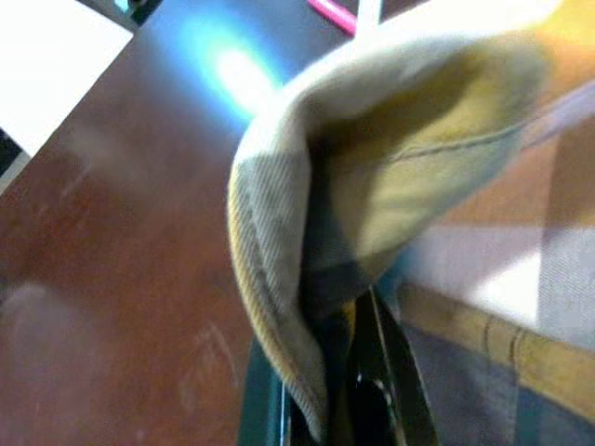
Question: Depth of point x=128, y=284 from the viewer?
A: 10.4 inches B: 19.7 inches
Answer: A

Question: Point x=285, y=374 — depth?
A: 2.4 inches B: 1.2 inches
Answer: A

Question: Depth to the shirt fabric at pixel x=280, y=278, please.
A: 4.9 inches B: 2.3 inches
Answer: B

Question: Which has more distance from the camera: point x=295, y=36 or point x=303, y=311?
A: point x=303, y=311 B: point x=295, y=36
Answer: B

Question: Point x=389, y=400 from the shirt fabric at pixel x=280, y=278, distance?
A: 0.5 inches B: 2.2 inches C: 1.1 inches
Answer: C

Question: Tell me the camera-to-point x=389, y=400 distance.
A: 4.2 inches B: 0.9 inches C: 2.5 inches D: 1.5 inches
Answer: C

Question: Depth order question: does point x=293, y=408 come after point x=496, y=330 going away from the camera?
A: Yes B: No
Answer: B

